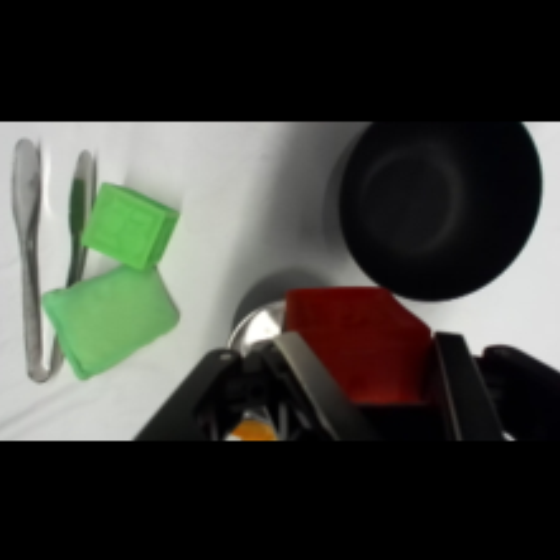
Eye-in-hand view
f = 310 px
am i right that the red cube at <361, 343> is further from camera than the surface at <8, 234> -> no
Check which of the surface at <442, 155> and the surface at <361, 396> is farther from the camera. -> the surface at <442, 155>
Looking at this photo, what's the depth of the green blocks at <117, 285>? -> 28.5 cm
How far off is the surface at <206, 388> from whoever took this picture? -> 9.2 cm
